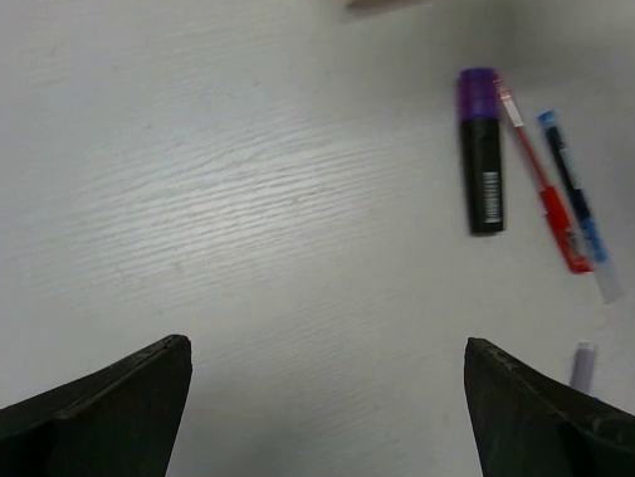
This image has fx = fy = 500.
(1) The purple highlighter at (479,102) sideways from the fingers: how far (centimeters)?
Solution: About 9.1cm to the right.
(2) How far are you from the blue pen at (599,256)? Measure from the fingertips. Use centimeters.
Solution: It's 27.4cm.
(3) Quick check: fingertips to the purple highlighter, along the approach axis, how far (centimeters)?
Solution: Roughly 21.1cm.
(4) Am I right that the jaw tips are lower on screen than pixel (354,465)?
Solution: No.
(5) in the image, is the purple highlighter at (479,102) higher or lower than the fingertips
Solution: The purple highlighter at (479,102) is higher in the image.
